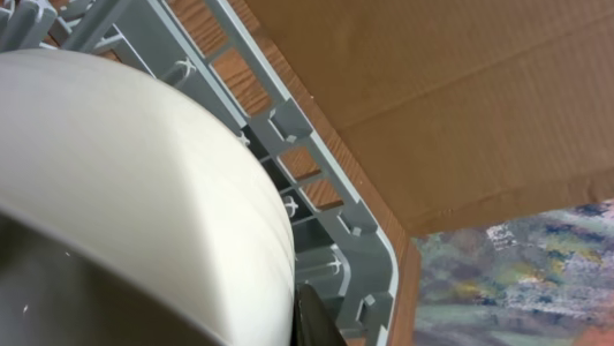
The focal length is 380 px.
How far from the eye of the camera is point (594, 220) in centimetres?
48.8

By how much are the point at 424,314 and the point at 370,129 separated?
396mm

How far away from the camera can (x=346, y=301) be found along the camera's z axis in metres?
0.290

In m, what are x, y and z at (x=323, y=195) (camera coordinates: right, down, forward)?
(0.012, 0.017, 0.287)

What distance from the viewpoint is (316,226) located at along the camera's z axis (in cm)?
30.5

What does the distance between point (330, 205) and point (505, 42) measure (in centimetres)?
25.6

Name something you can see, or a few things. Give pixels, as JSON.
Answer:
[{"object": "bowl", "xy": [92, 170]}]

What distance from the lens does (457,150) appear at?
469mm

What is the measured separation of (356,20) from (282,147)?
216 millimetres

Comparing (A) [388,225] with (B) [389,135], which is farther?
(A) [388,225]

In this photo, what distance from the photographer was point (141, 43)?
10.03 inches

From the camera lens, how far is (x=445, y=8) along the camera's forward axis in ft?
1.245

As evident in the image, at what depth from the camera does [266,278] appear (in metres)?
0.077

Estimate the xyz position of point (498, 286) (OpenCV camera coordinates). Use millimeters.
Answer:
(297, 176, 599)

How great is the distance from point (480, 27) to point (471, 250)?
333mm

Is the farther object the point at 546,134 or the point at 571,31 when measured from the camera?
the point at 546,134

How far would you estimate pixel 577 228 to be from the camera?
0.501 m

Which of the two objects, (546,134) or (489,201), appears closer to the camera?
(546,134)
